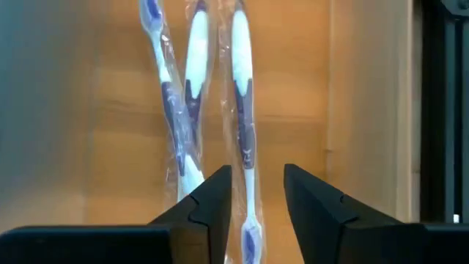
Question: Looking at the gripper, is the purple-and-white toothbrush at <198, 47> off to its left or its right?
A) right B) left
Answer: B

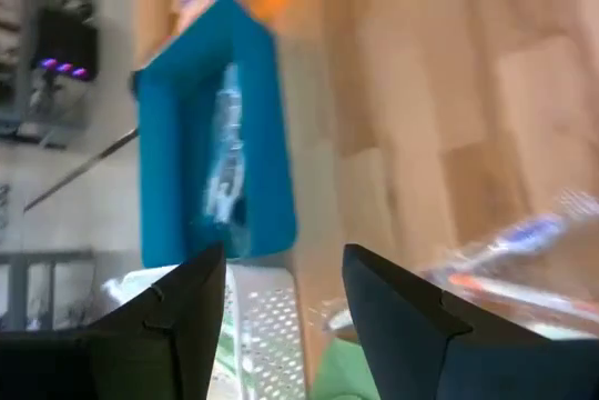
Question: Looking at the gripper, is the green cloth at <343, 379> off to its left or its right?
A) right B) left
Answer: A

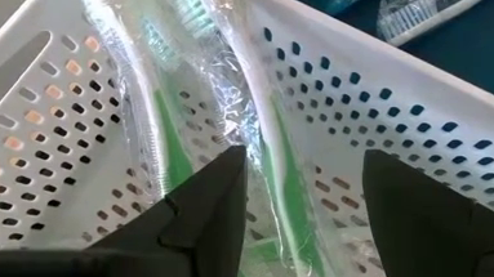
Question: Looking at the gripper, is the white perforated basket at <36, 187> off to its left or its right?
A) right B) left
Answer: B

